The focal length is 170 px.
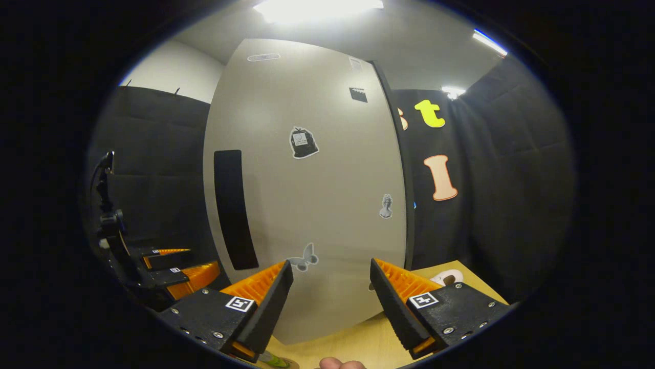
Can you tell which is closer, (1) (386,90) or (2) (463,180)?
(1) (386,90)

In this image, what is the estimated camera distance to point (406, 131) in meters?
0.93

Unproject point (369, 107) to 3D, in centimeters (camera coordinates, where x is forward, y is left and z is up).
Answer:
(29.0, -8.5, 18.7)

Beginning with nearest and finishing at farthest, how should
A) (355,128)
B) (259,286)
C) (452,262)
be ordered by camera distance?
(259,286) < (355,128) < (452,262)

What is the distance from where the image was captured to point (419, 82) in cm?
98.6

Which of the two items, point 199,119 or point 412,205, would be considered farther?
point 199,119

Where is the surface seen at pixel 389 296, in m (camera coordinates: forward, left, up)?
(0.081, -0.041, -0.082)

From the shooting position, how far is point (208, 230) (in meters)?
0.71

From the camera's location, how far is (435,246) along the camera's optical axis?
0.74 meters

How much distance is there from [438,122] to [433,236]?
860 millimetres

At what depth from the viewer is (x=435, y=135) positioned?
2.849ft

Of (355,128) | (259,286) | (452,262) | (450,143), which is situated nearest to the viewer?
(259,286)

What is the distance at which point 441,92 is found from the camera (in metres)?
0.90

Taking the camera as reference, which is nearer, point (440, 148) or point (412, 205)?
point (412, 205)

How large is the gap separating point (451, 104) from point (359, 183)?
52.76 inches

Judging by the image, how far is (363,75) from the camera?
0.974 ft

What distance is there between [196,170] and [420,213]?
1.32 m

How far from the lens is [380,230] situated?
0.929 ft

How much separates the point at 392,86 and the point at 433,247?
1.40 m

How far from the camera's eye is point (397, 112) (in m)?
0.32

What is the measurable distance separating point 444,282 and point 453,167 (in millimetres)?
768

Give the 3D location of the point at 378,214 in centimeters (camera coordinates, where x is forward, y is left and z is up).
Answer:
(28.2, -9.1, -5.4)

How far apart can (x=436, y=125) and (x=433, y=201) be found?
1.980 feet
